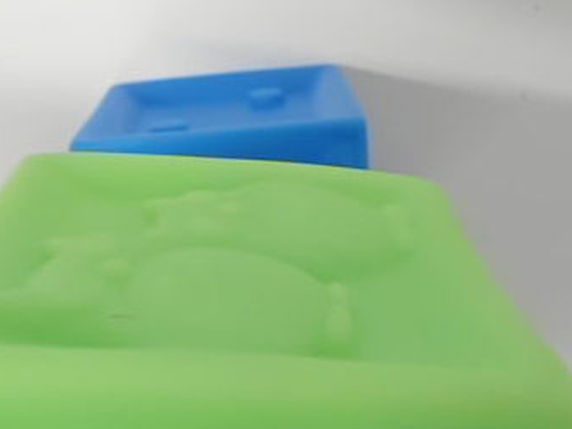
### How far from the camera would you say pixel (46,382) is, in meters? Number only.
0.069

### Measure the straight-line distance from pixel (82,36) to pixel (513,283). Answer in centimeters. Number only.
12.1

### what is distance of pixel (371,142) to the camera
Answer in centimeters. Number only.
20.6

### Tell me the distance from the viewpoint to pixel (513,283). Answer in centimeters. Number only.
21.9

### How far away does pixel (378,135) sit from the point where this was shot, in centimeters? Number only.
20.5

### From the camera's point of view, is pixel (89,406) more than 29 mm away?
yes

